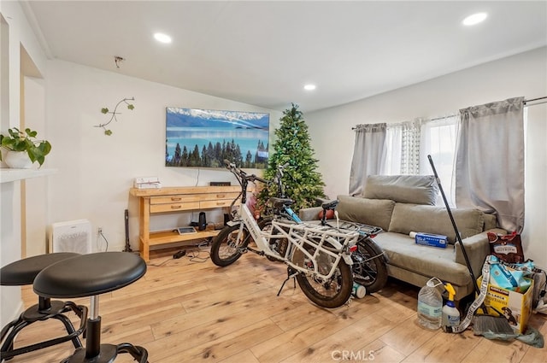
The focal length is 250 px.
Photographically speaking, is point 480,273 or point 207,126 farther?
point 207,126

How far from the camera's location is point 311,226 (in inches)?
85.5

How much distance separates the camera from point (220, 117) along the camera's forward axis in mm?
3650

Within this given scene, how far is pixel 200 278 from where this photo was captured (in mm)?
2611

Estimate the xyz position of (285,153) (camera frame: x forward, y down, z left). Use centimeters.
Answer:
(402, -45, -18)

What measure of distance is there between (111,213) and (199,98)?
2.01 m

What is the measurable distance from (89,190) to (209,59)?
2157 mm

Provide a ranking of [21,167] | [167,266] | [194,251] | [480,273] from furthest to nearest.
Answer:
[194,251], [167,266], [480,273], [21,167]

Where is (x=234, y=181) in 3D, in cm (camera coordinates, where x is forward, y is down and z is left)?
(414, 0, 64)

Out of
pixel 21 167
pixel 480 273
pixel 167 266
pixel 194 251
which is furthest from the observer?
pixel 194 251

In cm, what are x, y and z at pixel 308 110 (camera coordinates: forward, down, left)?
(462, -131, -65)

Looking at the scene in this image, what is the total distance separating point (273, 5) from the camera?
5.85ft

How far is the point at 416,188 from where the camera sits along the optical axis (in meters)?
2.91

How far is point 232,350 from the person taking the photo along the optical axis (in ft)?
5.22

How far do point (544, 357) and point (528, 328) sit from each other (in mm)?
291

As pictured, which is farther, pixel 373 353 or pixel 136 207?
pixel 136 207

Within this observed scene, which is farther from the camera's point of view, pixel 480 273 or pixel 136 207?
pixel 136 207

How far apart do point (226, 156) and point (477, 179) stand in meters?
3.03

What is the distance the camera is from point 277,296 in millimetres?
2268

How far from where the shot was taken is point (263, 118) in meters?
3.88

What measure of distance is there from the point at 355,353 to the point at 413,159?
99.6 inches

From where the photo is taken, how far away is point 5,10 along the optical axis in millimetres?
1627

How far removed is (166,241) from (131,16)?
2.36 metres
